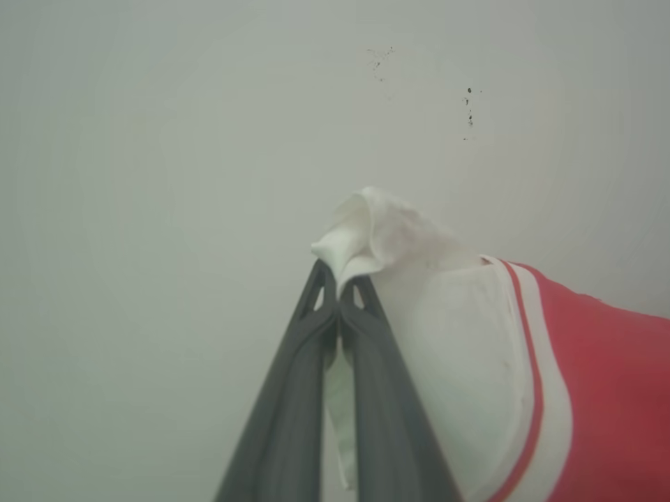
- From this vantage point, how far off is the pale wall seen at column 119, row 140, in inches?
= 18
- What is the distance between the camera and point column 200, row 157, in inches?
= 18
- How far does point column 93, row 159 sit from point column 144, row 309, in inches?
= 8
